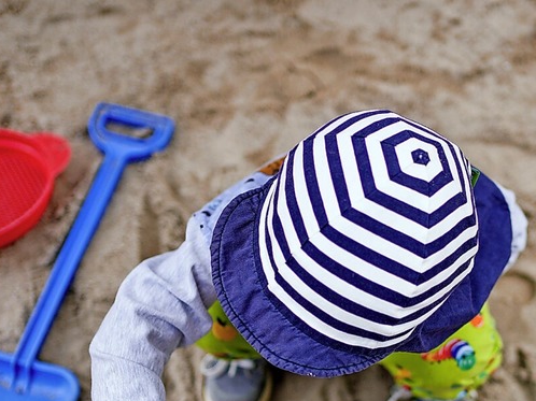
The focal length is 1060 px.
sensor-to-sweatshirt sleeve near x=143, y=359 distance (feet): 3.4
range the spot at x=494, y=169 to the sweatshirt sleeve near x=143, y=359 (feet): 2.3
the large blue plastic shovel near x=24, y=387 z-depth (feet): 4.3
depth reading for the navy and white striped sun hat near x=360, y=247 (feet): 3.0
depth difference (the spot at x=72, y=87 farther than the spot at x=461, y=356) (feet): 1.4
